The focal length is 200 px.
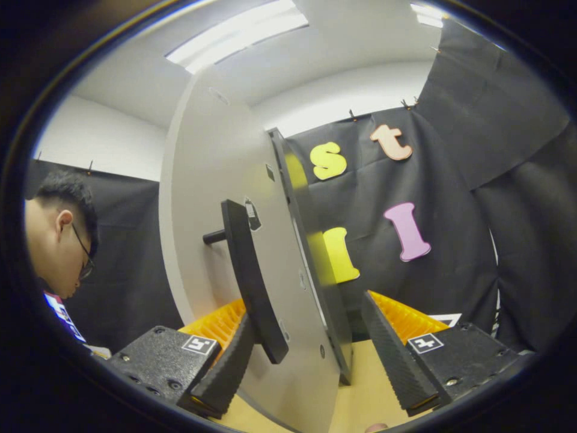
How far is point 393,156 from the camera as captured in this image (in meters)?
0.909

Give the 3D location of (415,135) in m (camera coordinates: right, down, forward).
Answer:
(0.759, -0.581, 0.885)

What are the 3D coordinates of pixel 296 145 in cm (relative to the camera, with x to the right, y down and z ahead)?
(4.0, -52.0, 117.1)

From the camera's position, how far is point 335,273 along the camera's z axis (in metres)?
0.839

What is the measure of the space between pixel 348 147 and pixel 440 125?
64.4cm

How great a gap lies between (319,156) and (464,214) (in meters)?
0.930

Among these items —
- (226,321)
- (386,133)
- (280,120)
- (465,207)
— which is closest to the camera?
(226,321)

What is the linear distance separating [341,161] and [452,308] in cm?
113.0

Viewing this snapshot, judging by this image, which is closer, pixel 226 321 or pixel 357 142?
pixel 226 321

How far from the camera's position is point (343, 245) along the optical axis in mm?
889

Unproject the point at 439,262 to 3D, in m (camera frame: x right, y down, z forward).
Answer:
(0.729, 0.254, 0.695)

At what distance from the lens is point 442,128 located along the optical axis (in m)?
0.765

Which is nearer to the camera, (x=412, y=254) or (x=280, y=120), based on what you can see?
(x=412, y=254)

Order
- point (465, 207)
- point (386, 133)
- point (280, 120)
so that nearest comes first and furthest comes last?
point (465, 207) → point (386, 133) → point (280, 120)

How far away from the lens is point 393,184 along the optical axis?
0.874 meters

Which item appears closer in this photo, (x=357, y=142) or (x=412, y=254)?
(x=412, y=254)

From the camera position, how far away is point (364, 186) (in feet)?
3.059

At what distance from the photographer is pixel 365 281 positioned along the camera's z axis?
792 millimetres

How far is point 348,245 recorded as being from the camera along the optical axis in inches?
34.76

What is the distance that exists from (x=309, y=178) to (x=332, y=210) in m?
0.253

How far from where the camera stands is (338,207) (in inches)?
38.38

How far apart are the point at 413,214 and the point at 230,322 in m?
0.960

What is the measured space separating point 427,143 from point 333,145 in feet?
1.961
